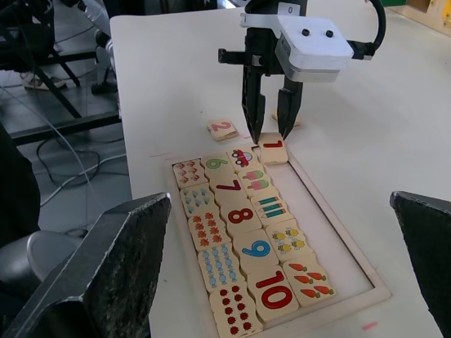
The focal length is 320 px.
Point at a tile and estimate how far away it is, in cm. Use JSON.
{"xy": [268, 282], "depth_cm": 22.6}
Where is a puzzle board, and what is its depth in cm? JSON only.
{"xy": [360, 288], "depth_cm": 22.5}
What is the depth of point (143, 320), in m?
0.08
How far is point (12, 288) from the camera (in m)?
0.34
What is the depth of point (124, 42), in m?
0.58
